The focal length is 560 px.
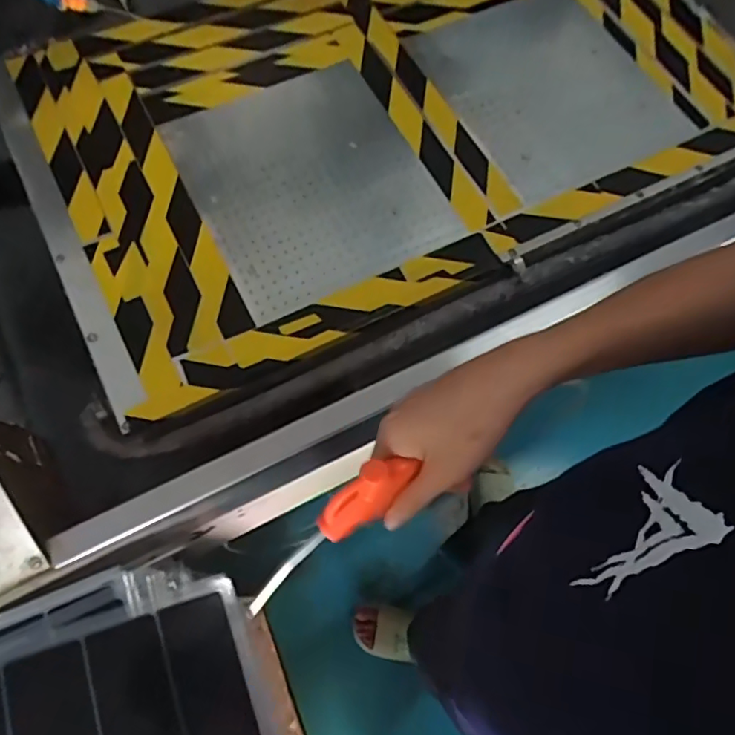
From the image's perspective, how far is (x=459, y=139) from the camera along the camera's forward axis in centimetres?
78.5

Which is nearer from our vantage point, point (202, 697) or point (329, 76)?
point (202, 697)

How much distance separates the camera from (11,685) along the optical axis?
421 mm

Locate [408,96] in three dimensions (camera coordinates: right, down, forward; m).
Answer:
(0.056, -0.377, 0.812)

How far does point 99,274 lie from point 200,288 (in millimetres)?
120

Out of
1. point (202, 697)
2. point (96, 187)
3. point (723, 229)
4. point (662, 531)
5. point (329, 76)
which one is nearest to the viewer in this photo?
point (662, 531)

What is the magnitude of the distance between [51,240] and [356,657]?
109.3cm

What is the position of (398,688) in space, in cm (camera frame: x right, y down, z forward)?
(7.1, 75.3, 127.0)

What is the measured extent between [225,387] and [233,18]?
1.921 feet

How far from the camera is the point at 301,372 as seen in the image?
2.105 ft

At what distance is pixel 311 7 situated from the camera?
87.7cm

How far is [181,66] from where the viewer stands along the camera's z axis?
0.814 meters

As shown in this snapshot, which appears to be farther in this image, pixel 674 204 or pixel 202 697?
pixel 674 204

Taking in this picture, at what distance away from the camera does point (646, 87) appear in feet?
2.641

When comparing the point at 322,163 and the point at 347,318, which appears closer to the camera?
the point at 347,318

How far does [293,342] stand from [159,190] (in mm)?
279

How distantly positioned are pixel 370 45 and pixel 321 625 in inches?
46.26

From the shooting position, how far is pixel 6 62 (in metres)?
0.798

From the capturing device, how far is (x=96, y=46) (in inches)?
32.47

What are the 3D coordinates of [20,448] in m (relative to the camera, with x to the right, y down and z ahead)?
(-0.371, 0.088, 0.579)

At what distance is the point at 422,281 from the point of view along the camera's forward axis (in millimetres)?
677

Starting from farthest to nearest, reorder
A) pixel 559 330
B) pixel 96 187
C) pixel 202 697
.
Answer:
1. pixel 96 187
2. pixel 202 697
3. pixel 559 330

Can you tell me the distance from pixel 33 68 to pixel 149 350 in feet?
1.601
